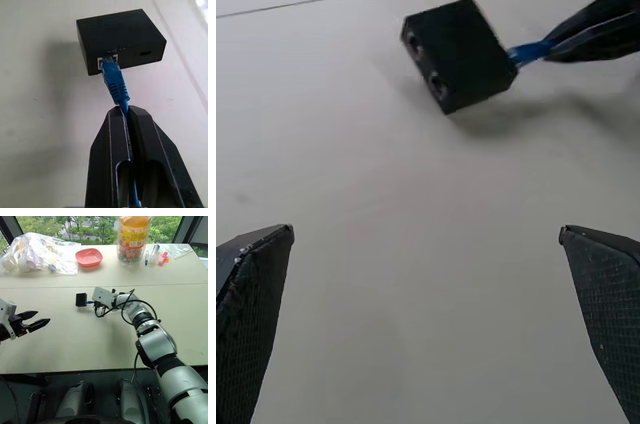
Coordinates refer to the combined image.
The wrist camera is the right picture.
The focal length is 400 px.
the spot at (573, 98) distance from lens: 10.7 in
the box at (457, 54) distance from lens: 8.9 in
the spot at (374, 68) distance from lens: 9.5 in
the spot at (556, 53) distance from lens: 9.8 in
the spot at (223, 389) distance from lens: 2.4 in
the spot at (573, 52) distance from lens: 9.6 in
